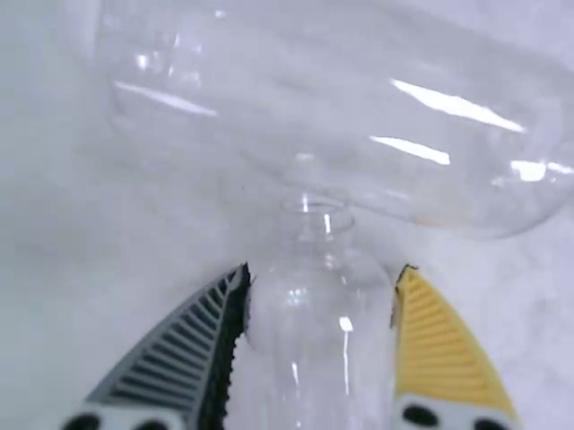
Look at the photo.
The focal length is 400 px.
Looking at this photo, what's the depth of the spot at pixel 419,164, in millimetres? 116
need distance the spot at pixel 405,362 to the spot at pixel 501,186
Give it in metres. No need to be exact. 0.06
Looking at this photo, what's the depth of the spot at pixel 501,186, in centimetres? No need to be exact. 12
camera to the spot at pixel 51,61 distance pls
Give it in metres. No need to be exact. 0.11
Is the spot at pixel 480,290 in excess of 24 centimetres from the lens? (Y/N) N
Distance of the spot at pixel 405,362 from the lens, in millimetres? 89
